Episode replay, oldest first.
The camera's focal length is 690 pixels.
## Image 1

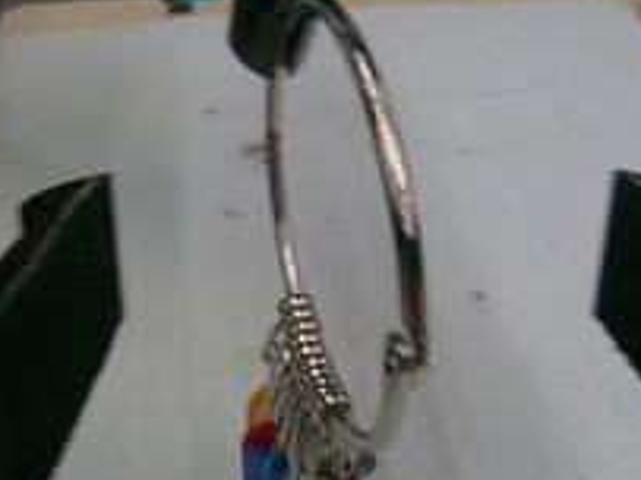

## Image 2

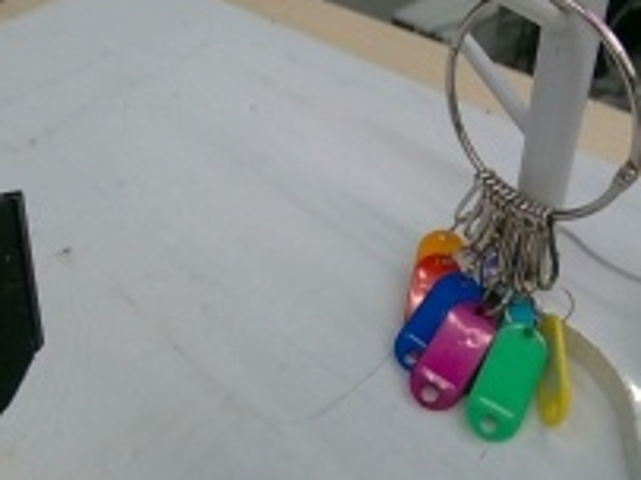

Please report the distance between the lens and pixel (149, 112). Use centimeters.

45.0 cm.

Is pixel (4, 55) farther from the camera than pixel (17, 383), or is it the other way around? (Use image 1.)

Pixel (4, 55).

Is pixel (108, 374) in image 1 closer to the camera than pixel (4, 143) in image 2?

Yes.

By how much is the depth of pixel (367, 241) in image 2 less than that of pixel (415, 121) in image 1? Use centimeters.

9.3 cm.

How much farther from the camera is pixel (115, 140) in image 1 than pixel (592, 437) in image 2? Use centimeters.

14.6 cm.

